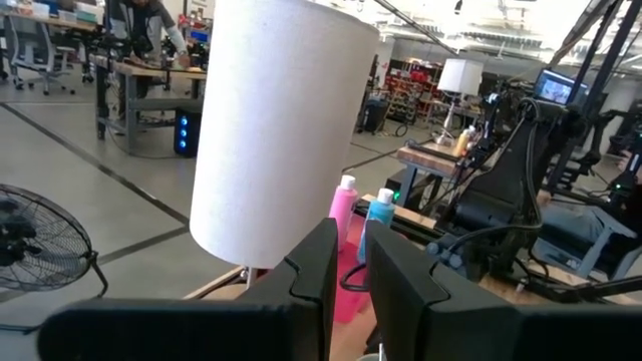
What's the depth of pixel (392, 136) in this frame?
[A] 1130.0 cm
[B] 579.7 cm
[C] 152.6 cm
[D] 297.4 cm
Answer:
B
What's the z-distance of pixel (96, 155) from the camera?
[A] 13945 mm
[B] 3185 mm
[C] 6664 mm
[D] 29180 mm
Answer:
B
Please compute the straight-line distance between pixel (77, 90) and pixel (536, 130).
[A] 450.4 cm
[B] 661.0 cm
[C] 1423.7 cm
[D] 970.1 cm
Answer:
B
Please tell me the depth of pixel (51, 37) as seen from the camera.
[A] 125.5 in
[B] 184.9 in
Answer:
B
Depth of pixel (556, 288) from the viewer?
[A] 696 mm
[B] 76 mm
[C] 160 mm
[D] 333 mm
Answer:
A
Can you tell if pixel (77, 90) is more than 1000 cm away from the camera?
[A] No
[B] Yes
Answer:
A
